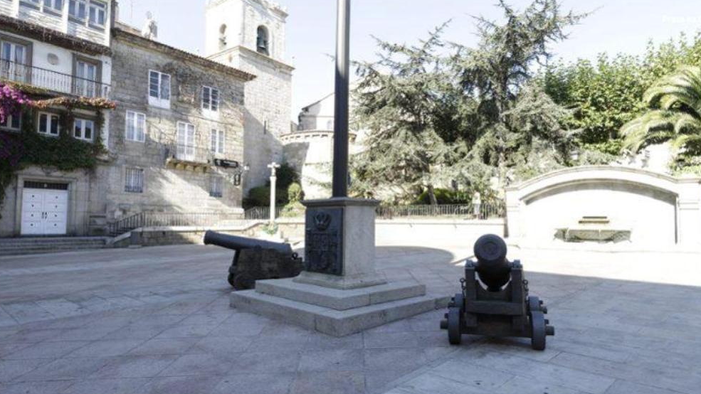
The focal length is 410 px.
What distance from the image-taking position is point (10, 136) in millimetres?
18719

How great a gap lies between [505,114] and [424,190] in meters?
6.88

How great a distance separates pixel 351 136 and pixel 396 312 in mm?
28535

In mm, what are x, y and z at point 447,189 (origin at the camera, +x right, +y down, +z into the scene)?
(6378, -489, 27173)

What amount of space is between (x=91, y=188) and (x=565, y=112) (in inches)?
957

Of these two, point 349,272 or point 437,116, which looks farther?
point 437,116

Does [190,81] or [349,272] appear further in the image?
[190,81]

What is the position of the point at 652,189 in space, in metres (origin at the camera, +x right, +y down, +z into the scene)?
(11.20, -0.28, 15.25)

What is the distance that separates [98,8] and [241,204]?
1386 cm

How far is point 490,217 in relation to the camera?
19676 mm

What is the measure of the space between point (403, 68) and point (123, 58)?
15.7m

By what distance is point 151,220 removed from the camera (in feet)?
74.7

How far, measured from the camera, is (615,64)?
25.8m

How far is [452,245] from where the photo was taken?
18.3 meters

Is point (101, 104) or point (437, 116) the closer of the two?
point (101, 104)

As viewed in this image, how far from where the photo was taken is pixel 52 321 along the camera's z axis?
5.44 m

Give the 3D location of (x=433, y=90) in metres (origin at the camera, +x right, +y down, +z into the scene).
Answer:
(4.62, -5.90, 22.93)

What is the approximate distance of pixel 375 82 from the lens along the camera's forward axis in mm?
23473

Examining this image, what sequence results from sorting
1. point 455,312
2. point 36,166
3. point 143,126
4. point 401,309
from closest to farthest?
point 455,312, point 401,309, point 36,166, point 143,126

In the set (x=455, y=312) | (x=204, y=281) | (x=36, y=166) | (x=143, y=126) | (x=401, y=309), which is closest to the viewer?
(x=455, y=312)

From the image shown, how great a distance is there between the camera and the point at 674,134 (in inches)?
760

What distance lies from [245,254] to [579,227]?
1359 cm

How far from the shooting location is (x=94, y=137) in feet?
71.3
